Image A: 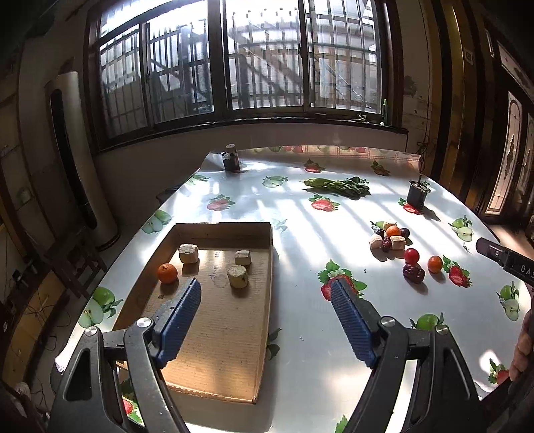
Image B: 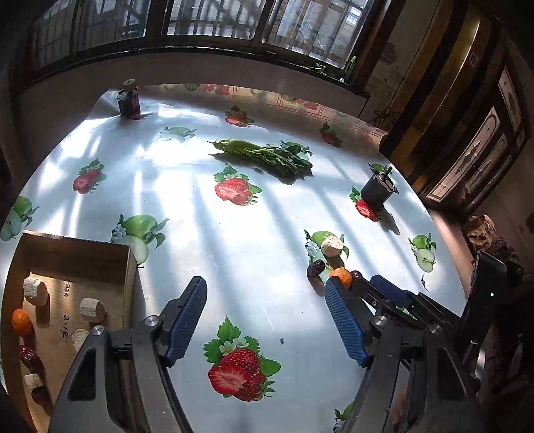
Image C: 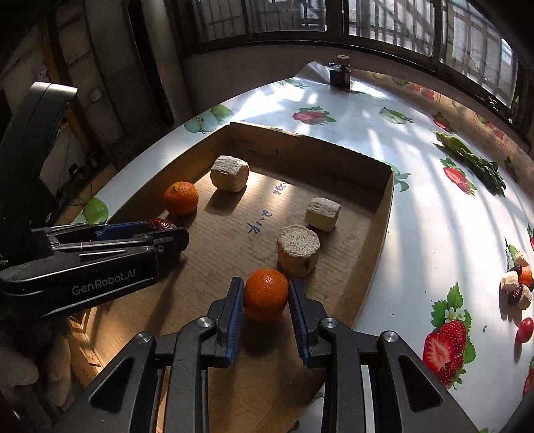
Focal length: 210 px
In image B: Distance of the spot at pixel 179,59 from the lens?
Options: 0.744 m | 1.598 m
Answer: 0.744 m
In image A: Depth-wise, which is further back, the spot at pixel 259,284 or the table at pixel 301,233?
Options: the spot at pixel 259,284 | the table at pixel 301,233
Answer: the table at pixel 301,233
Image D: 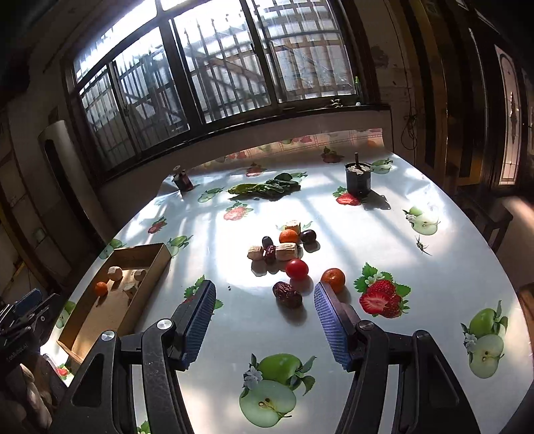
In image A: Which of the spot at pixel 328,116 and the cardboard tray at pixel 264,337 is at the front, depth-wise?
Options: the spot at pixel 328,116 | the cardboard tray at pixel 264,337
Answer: the cardboard tray at pixel 264,337
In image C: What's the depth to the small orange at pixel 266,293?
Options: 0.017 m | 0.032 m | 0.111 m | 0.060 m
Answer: 0.111 m
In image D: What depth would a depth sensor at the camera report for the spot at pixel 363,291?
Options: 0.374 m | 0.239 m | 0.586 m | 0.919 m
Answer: 0.239 m
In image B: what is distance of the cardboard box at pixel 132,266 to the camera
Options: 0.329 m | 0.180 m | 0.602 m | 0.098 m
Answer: 0.180 m
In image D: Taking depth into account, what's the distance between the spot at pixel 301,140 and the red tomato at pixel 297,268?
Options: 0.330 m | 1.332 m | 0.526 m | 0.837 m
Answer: 0.526 m
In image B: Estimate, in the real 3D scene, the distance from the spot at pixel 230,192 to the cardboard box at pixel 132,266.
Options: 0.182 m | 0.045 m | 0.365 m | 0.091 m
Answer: 0.182 m
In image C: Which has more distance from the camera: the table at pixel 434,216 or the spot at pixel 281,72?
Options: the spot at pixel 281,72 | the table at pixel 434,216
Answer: the spot at pixel 281,72
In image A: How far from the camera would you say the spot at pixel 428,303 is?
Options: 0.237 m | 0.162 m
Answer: 0.237 m
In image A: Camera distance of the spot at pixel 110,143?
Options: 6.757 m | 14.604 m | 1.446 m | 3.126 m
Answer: 1.446 m
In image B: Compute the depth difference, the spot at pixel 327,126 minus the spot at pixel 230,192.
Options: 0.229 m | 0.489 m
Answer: 0.229 m
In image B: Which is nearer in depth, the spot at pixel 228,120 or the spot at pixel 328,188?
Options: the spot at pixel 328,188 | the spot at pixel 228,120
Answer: the spot at pixel 328,188
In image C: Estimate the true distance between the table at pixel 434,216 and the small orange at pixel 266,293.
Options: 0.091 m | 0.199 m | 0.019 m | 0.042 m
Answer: 0.199 m
